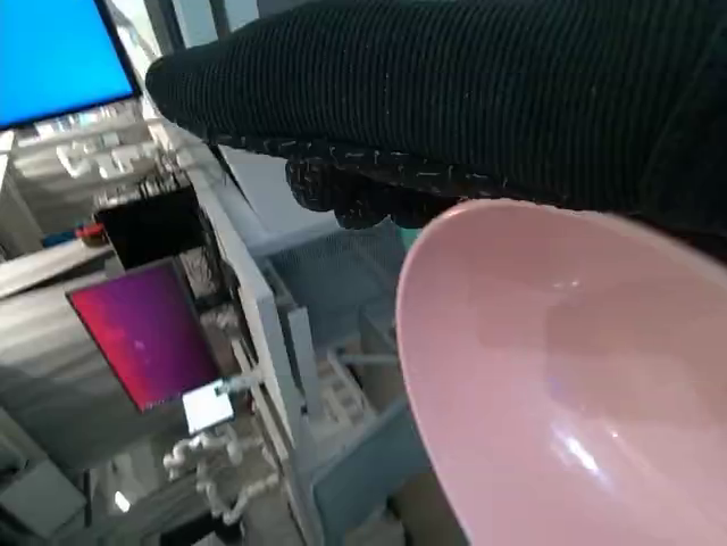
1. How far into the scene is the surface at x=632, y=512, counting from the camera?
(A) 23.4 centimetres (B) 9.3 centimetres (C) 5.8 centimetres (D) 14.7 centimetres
D
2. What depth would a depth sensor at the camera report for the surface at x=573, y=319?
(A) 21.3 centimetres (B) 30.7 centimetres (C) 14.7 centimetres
C
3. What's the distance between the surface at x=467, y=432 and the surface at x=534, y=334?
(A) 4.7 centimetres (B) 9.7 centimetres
A
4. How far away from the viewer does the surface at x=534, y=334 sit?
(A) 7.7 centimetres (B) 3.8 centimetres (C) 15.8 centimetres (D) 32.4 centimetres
C
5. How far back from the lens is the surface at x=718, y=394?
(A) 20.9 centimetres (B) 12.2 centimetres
B
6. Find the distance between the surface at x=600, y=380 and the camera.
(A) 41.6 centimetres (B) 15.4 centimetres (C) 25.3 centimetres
B
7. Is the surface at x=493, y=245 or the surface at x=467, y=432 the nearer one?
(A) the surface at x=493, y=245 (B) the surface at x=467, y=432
A
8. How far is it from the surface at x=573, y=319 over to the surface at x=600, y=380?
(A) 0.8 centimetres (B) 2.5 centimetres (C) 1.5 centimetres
B
